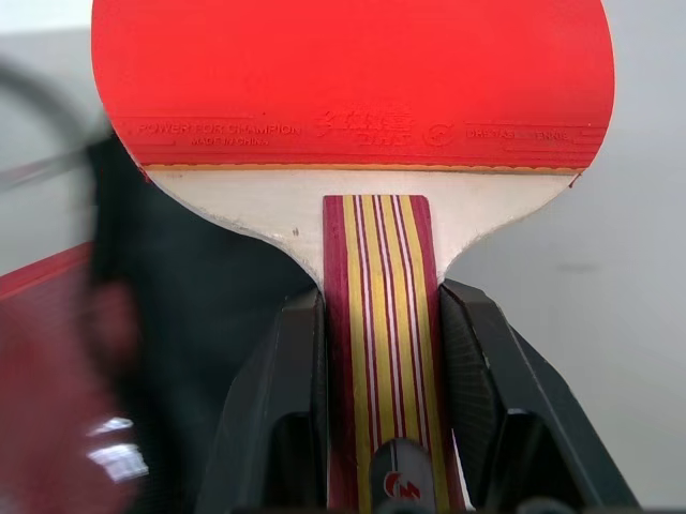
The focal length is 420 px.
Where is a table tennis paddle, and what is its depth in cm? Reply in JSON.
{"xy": [397, 109], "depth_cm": 10.1}
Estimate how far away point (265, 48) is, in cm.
9.7
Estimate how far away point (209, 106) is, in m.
0.096
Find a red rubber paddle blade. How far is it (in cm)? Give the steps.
Pixel: (456, 85)
Edge pixels: (98, 86), (613, 86)
Span in pixels = 613 - 98 = 515 px
Real span ≈ 12.9 cm
Distance from the camera = focal length × real span / span in pixels = 420 × 12.9 / 515 = 10.5 cm
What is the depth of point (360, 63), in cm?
9.9
